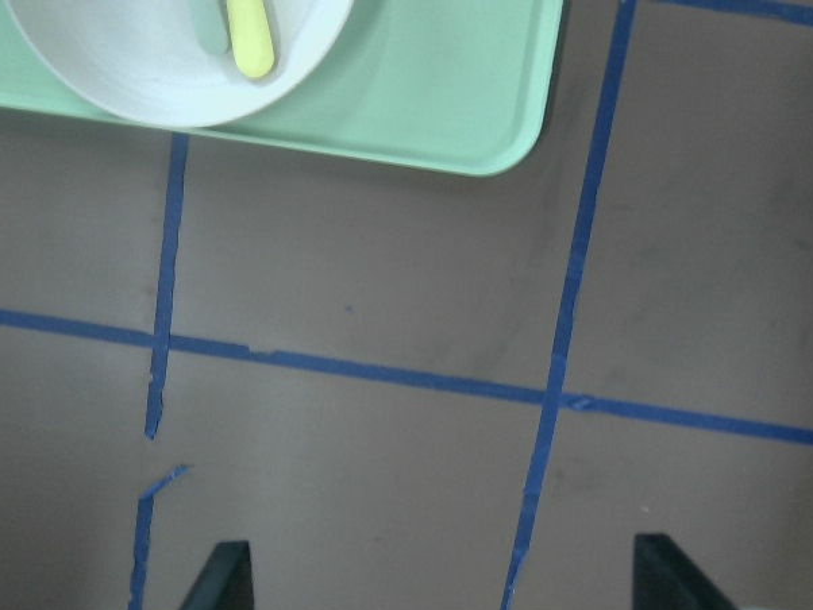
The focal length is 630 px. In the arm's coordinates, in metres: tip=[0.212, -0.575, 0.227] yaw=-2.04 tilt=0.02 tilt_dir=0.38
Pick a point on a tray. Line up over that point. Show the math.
Tray: pixel (426, 84)
Where the gripper would land: (418, 384)
Error right in the image ≈ 0.006 m
Error up in the image ≈ 0.176 m
Image right, in the arm's axes = (cos(yaw), sin(yaw)) = (cos(-2.04), sin(-2.04)) = (-0.452, -0.892)
Image up, in the arm's axes = (-sin(yaw), cos(yaw)) = (0.892, -0.452)
Move = error right * image right + error up * image up = 0.006 * (-0.452, -0.892) + 0.176 * (0.892, -0.452) = (0.154, -0.085) m
New position = tip + move = (0.212, -0.575) + (0.154, -0.085) = (0.366, -0.660) m
Distance to move = sqrt(0.154^2 + (-0.085)^2) = 0.176 m
Lined up already (within 0.02 m)? 0.176 >= 0.02, so no
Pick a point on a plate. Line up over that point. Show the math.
Plate: pixel (133, 57)
Where the gripper would land: (418, 384)
Error right in the image ≈ -0.158 m
Error up in the image ≈ 0.194 m
Image right, in the arm's axes = (cos(yaw), sin(yaw)) = (cos(-2.04), sin(-2.04)) = (-0.452, -0.892)
Image up, in the arm's axes = (-sin(yaw), cos(yaw)) = (0.892, -0.452)
Move = error right * image right + error up * image up = -0.158 * (-0.452, -0.892) + 0.194 * (0.892, -0.452) = (0.244, 0.053) m
New position = tip + move = (0.212, -0.575) + (0.244, 0.053) = (0.456, -0.522) m
Distance to move = sqrt(0.244^2 + 0.053^2) = 0.250 m
Lined up already (within 0.02 m)? 0.250 >= 0.02, so no
